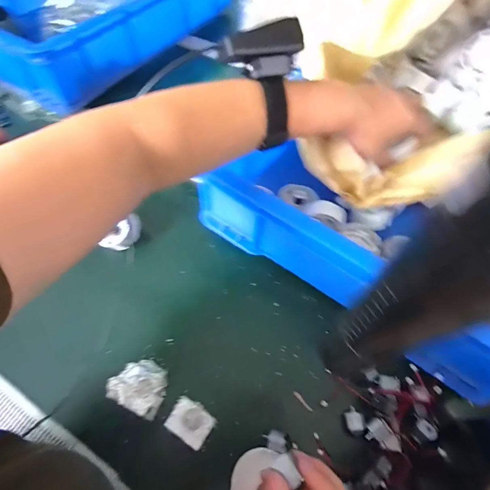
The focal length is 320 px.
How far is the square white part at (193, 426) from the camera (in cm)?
35.5
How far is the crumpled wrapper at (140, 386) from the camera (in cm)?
37.3
